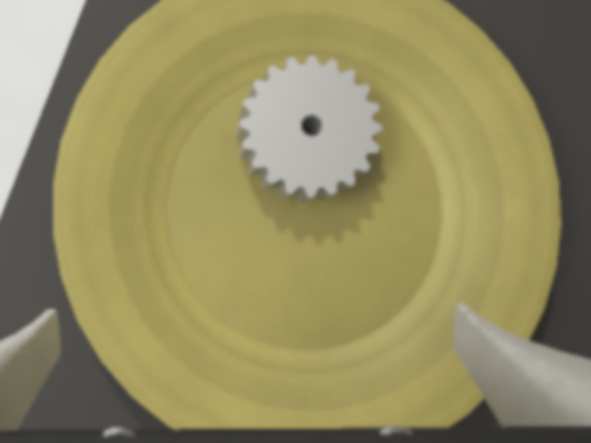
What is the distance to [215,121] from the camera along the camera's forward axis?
0.265m

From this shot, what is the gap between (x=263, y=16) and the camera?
263mm

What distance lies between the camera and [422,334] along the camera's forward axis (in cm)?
26.7

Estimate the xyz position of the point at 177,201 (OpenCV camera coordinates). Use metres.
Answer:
(-0.048, -0.008, 0.259)

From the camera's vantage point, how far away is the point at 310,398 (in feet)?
0.836

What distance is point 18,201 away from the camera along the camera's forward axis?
252mm

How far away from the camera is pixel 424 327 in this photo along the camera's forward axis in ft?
0.881

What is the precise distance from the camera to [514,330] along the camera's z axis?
265mm

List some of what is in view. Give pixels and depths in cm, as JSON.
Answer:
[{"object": "plate", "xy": [291, 274], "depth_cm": 26.5}, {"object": "gear", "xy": [323, 115], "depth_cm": 25.3}]

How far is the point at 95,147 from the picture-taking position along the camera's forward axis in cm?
24.4

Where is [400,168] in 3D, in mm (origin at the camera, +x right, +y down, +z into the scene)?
(43, -22, 277)
